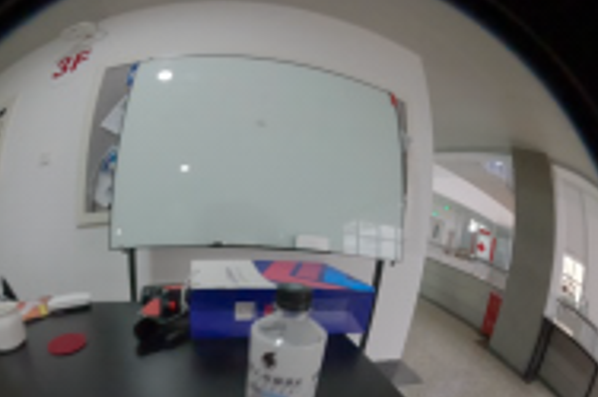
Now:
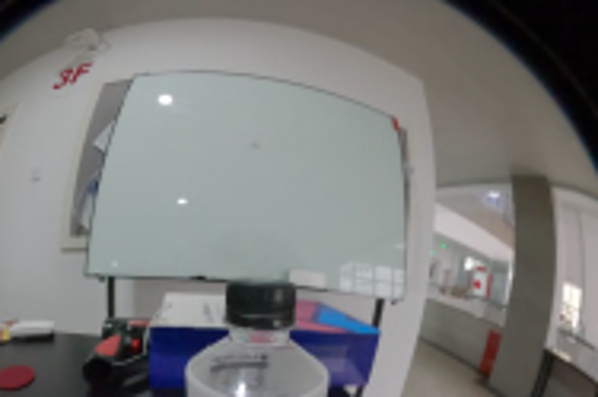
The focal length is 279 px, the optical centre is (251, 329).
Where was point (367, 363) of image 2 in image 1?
[366, 317]
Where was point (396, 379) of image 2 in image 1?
[398, 335]
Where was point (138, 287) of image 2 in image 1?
[154, 255]
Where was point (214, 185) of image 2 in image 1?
[225, 161]
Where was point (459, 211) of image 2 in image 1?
[461, 175]
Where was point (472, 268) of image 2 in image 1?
[476, 231]
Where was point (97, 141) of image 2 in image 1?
[104, 122]
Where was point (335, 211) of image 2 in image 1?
[336, 181]
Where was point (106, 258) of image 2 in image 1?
[128, 232]
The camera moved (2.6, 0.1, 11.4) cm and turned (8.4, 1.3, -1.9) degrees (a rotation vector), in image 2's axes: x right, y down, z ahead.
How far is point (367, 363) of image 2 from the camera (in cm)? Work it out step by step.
Same point in image 1: (366, 317)
Lens distortion: too large to triangulate
Depth ≈ 50.7 cm
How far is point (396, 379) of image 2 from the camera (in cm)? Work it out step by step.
Same point in image 1: (398, 335)
Lens distortion: too large to triangulate
Depth ≈ 169.4 cm
